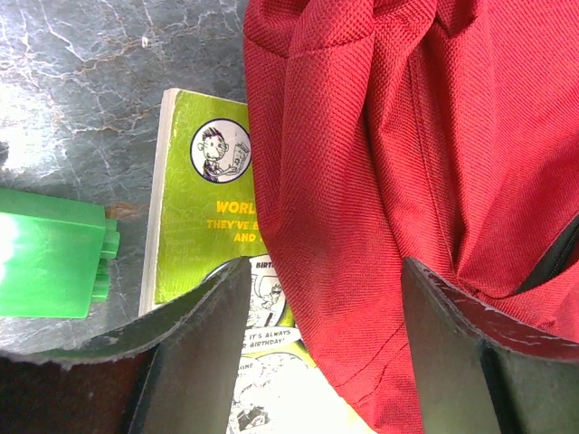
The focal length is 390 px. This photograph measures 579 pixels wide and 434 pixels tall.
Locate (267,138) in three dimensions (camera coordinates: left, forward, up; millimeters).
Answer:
(7, 139, 27)

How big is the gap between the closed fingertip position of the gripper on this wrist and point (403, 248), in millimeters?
40

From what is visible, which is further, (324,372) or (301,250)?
(324,372)

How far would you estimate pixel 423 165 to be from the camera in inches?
5.74

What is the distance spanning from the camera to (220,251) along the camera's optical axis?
0.501 feet

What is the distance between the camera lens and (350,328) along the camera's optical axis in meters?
0.168

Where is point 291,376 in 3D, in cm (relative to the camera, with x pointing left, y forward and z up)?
(-0.1, 18.6, -7.6)

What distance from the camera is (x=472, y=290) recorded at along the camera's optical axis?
7.18 inches

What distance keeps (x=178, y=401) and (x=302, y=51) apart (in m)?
0.089

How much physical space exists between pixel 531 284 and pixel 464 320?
0.433 ft

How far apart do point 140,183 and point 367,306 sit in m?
0.107

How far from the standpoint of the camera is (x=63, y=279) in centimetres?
12.9

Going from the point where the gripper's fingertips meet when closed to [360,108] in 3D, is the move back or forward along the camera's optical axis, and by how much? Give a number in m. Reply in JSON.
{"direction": "back", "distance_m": 0.033}

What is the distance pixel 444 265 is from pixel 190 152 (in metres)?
0.118

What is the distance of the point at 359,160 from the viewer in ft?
0.449

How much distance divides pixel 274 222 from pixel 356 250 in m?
0.034

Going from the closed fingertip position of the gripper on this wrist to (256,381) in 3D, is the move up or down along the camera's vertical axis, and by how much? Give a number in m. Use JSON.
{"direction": "down", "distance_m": 0.055}

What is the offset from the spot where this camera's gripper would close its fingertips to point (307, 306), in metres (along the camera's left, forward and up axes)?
(0.007, 0.005, -0.016)

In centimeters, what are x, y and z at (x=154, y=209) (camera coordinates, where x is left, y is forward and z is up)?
(4.9, 14.9, 0.3)

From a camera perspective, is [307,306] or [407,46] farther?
[307,306]

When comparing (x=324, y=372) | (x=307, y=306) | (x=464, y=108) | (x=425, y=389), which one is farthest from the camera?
(x=324, y=372)

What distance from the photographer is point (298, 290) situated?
0.150 m

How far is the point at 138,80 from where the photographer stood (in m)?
0.152

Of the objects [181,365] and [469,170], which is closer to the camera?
[181,365]

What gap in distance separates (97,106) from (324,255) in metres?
0.098

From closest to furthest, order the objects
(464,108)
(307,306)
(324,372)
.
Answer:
(464,108) → (307,306) → (324,372)

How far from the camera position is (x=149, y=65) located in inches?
5.99
